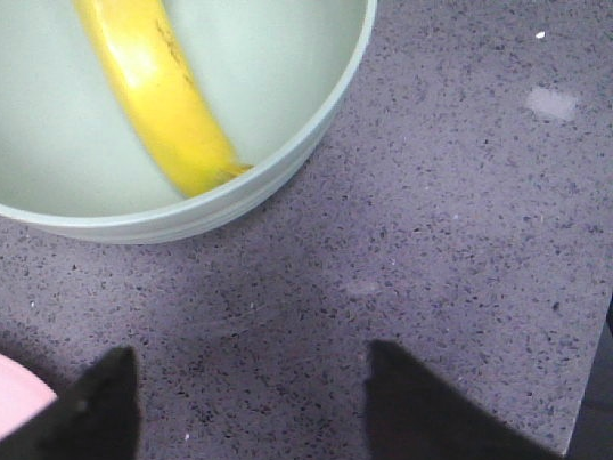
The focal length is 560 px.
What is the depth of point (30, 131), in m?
0.263
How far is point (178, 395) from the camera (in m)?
0.253
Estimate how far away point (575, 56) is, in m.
0.296
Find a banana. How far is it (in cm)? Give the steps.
Location: (130, 33)
Edges: (122, 105), (190, 69)
Apparent span = √((190 - 122)² + (105 - 69)²) = 77 px
Actual span ≈ 3.5 cm
Depth = focal length × actual span / apparent span = 560 × 3.5 / 77 = 25.5 cm
